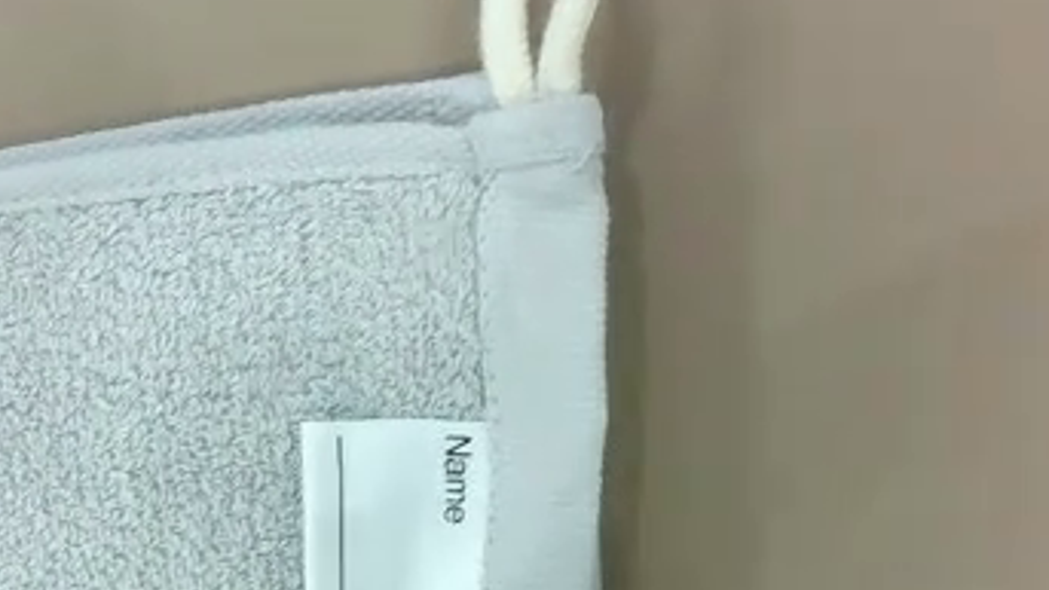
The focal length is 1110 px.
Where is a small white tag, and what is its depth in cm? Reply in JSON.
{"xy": [396, 490], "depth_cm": 15.8}
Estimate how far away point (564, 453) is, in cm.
14.9
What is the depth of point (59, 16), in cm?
15.2
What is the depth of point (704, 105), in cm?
14.4
